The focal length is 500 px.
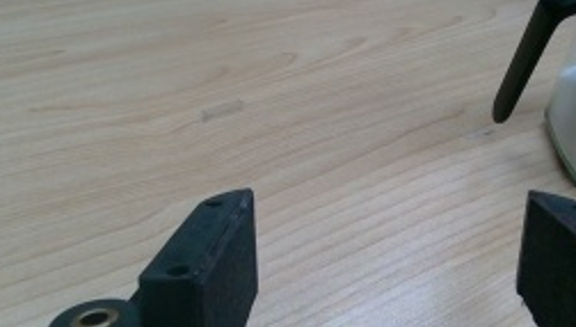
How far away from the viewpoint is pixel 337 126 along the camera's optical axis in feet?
0.79

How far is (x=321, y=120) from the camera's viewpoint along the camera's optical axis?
245 millimetres

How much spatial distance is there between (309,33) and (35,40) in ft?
0.53

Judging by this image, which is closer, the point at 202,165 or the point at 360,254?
the point at 360,254

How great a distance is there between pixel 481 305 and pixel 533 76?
0.583 feet

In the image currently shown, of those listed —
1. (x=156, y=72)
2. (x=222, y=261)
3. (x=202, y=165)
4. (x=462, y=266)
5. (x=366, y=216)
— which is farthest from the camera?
(x=156, y=72)

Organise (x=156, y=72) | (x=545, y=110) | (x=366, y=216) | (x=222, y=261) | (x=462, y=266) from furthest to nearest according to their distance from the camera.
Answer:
1. (x=156, y=72)
2. (x=545, y=110)
3. (x=366, y=216)
4. (x=462, y=266)
5. (x=222, y=261)

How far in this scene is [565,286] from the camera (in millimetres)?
79

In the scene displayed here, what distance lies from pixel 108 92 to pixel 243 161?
0.09m

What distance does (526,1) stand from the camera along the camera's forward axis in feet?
1.24

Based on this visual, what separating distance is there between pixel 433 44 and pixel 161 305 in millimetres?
284

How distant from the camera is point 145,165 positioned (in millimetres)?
218

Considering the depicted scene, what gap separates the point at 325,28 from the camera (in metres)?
0.33

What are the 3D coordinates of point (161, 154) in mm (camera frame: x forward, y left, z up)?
(224, 54, 3)

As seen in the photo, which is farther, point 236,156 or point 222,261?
point 236,156

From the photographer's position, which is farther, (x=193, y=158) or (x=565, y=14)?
(x=193, y=158)

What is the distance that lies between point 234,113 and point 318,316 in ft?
0.41

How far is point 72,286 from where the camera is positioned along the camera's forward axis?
0.17 metres

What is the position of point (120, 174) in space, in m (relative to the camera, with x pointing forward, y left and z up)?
(0.213, 0.069, -0.005)

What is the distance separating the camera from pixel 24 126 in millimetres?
241

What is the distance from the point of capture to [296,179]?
0.689 feet

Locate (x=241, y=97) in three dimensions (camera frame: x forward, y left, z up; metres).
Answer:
(0.261, 0.023, 0.033)

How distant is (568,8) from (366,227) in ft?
0.36
